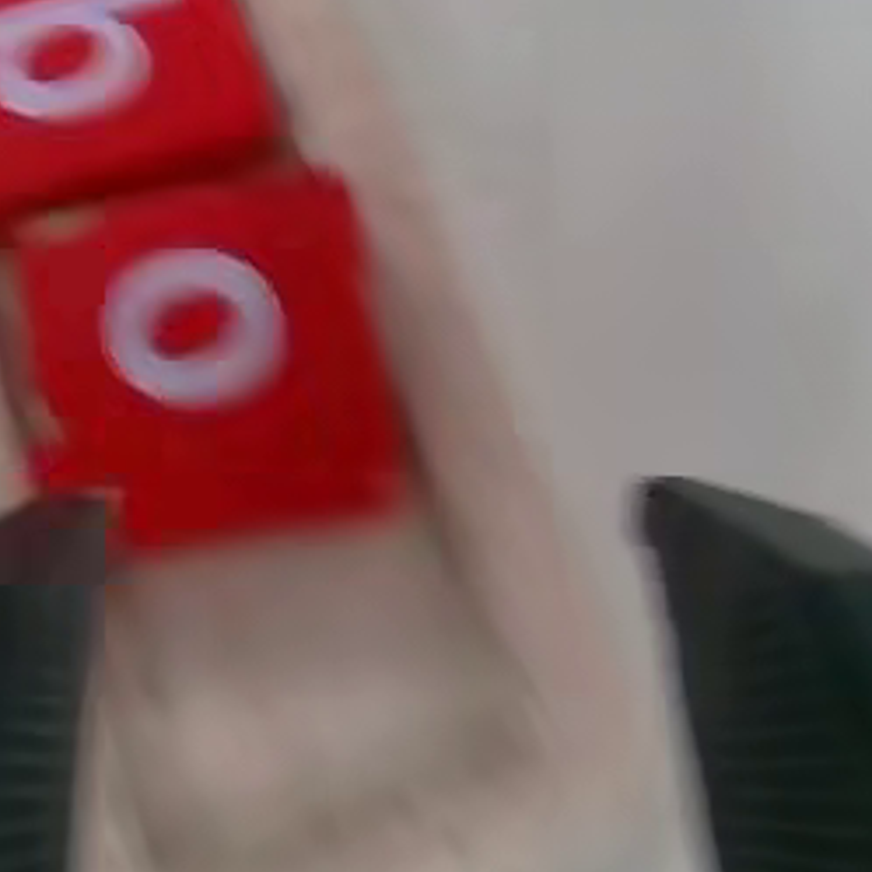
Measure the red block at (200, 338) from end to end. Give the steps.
Physical span ≈ 3.3 cm
Opposite edges: (177, 194), (232, 533)
Span in pixels = √((232 - 177)² + (533 - 194)²) = 343 px
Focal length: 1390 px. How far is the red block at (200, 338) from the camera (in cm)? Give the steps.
Depth = focal length × physical span / span in pixels = 1390 × 3.3 / 343 = 13.4 cm
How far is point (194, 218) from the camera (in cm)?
13.3
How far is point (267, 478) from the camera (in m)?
0.13
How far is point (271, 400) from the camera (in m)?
0.13
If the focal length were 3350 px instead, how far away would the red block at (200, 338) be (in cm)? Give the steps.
Depth = focal length × physical span / span in pixels = 3350 × 3.3 / 343 = 32.2 cm
